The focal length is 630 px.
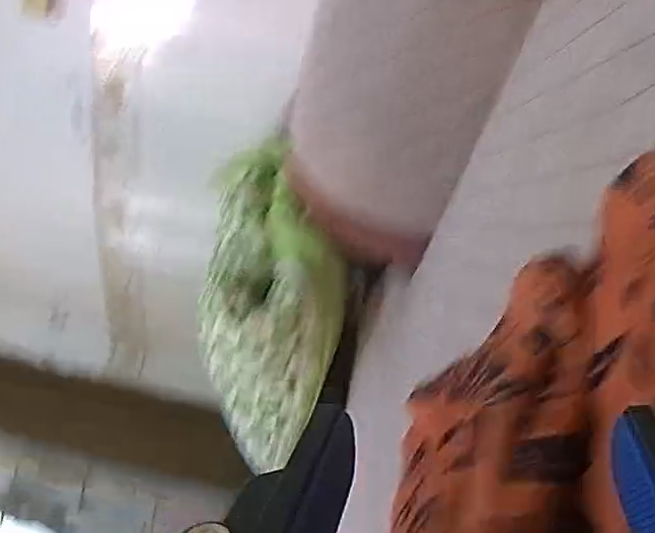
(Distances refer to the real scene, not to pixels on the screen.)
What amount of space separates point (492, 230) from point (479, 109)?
178 mm

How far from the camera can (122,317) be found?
1477 millimetres

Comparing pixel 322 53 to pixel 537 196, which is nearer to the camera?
pixel 537 196

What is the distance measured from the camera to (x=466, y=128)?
0.635m

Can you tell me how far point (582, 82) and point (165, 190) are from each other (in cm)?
93.5

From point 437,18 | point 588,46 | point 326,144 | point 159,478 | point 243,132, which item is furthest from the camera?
point 159,478

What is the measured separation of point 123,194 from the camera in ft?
3.876

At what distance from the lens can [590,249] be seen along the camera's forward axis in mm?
310

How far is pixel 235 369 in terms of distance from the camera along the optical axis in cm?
83.3

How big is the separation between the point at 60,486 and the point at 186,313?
0.608m

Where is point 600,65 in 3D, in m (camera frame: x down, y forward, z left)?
(-0.122, 0.334, -0.160)

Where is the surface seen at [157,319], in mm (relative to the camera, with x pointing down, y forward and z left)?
(126, 1465, 413)

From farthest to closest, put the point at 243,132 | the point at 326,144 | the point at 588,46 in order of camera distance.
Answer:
the point at 243,132
the point at 326,144
the point at 588,46

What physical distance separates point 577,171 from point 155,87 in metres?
0.820

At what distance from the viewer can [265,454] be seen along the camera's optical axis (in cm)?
90.3

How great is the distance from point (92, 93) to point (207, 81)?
22.3 cm

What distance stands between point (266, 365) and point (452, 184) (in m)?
0.338

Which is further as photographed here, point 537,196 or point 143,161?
point 143,161

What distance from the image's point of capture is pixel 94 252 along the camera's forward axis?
4.317 feet

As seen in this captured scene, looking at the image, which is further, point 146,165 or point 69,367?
point 69,367

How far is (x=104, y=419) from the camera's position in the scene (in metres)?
1.596

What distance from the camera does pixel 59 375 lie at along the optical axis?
5.355 feet

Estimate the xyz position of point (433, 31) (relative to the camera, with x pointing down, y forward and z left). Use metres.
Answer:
(-0.230, 0.577, -0.098)
